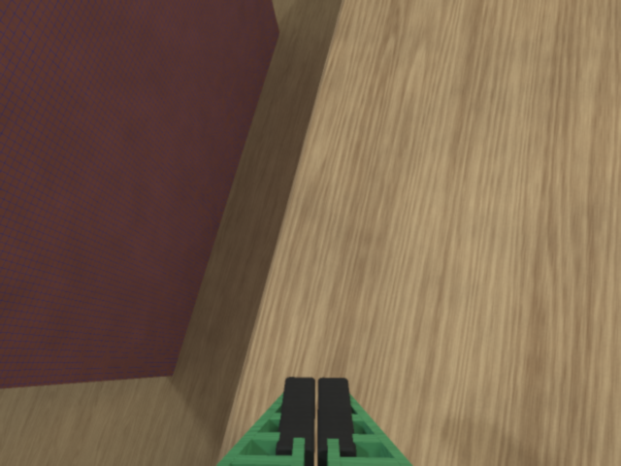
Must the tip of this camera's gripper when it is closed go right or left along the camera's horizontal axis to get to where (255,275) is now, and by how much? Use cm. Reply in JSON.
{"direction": "left", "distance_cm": 12.6}

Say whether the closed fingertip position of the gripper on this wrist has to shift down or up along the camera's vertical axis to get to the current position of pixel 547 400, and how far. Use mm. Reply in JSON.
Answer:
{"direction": "down", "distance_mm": 24}

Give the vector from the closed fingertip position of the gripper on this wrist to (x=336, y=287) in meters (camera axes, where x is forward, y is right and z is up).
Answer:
(0.075, 0.010, 0.019)

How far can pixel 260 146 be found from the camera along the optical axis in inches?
41.29

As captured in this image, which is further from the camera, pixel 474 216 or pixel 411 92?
pixel 411 92

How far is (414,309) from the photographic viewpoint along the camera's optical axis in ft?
0.616

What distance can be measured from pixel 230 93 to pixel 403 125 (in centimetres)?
77.2

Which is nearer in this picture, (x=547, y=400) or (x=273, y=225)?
(x=547, y=400)

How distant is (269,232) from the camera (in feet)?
3.211

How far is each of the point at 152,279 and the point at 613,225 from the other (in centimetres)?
70.1

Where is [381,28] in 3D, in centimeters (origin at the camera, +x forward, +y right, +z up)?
(23.4, 4.0, 11.4)

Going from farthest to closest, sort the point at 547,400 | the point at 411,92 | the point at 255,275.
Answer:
1. the point at 255,275
2. the point at 411,92
3. the point at 547,400

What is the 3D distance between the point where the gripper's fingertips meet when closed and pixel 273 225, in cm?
87.0

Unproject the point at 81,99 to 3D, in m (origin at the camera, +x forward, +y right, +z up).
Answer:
(0.503, -0.275, 0.160)

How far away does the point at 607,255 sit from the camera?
0.608 ft

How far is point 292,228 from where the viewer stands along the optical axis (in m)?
0.205

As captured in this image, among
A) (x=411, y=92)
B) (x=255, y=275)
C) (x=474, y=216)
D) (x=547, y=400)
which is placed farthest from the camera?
(x=255, y=275)

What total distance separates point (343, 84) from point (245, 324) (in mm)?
767

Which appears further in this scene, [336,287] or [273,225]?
[273,225]

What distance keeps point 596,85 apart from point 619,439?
0.163 meters

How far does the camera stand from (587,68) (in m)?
0.213

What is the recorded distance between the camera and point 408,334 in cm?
18.5

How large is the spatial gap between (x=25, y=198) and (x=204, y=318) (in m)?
0.539

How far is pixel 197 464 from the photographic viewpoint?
2.785 ft

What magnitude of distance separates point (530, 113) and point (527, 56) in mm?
34

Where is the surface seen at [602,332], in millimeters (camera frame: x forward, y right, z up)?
(177, 123, -42)

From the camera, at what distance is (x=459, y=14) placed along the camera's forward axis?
23.1 centimetres
